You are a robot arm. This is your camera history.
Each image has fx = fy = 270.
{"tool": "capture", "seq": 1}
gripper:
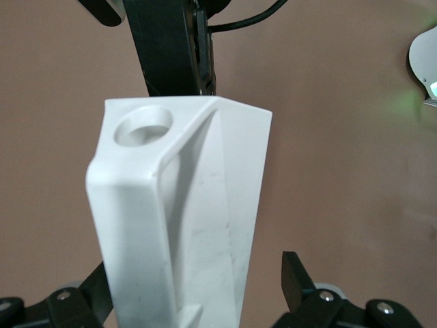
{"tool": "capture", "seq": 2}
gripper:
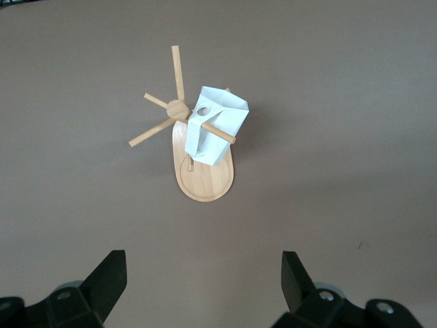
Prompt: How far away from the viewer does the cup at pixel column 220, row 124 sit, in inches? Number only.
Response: 15.0

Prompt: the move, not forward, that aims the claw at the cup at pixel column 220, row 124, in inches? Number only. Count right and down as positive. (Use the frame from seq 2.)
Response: [+0.4, -4.1]

